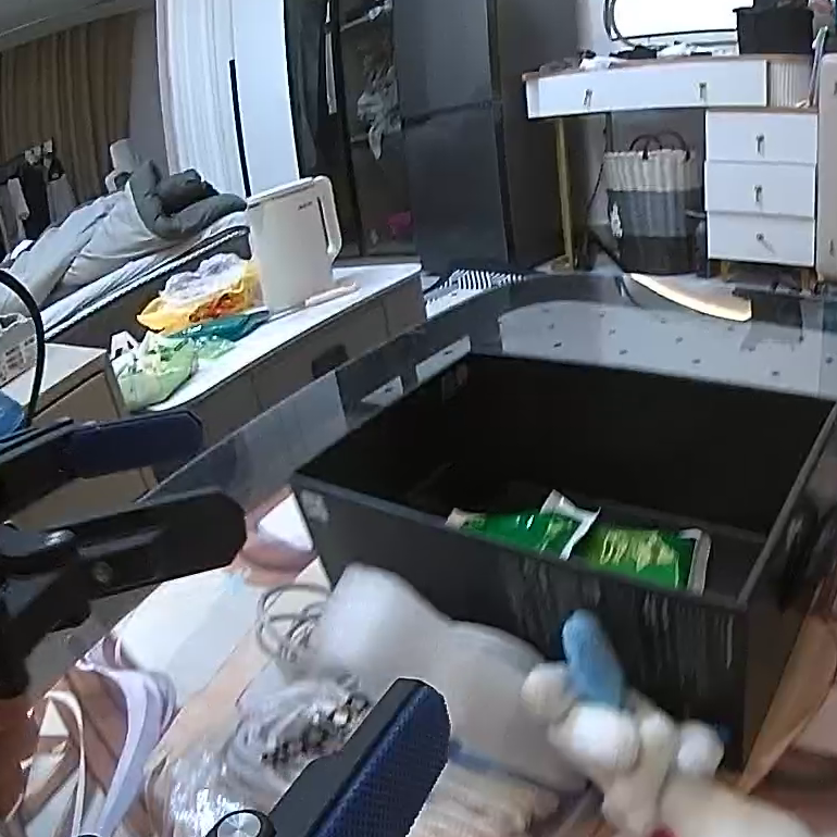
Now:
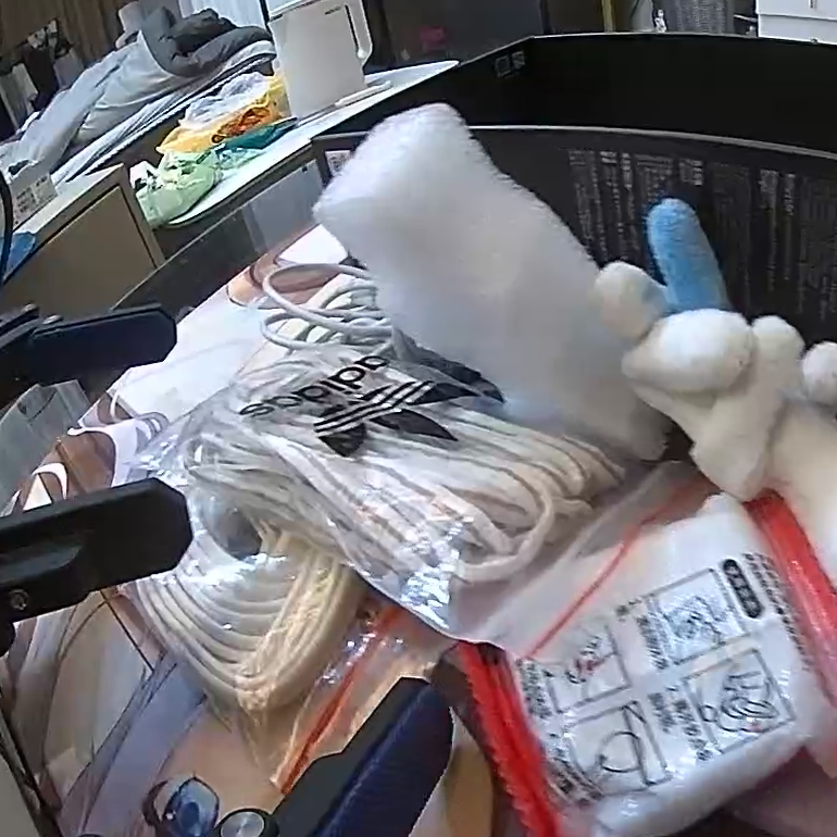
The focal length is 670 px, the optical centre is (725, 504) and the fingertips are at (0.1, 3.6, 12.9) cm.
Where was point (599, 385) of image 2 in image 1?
[532, 750]
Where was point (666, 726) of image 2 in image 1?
out of view
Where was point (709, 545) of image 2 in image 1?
out of view
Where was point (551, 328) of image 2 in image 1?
[495, 719]
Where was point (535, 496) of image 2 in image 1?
out of view
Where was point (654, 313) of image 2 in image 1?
[571, 700]
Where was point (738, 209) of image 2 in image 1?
[629, 618]
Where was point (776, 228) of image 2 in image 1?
[658, 636]
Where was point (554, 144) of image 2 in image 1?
[487, 552]
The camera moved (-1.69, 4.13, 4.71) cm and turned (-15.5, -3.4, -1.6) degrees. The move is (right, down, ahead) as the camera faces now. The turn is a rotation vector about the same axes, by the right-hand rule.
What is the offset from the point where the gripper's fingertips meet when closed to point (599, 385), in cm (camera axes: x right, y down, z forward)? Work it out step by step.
Same point in image 1: (532, 750)
Lens distortion: too large to triangulate
Depth by eye ≈ 13.1 cm
Right of the camera = (x − centre x) × depth / focal length = (599 − 725) × 13.1 / 670 = -2.5 cm
Down from the camera = (y − centre y) × depth / focal length = (385 − 504) × 13.1 / 670 = -2.3 cm
Offset = (right, down, depth) − fingertips = (-2.5, -2.3, 13.1) − (0.1, 3.6, 12.9) = (-2.6, -5.9, 0.2) cm
Would closing now pinch that exact spot? no
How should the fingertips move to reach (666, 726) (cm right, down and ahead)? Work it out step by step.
Same point in image 1: out of view, so can't triangulate
Depth by eye ≈ 9.3 cm
Right of the camera ≈ -0.9 cm
Down from the camera ≈ 3.2 cm
Offset = (right, down, depth) − fingertips = (-0.9, 3.2, 9.3) − (0.1, 3.6, 12.9) = (-1.0, -0.4, -3.6) cm
Would closing now pinch that exact spot? maybe
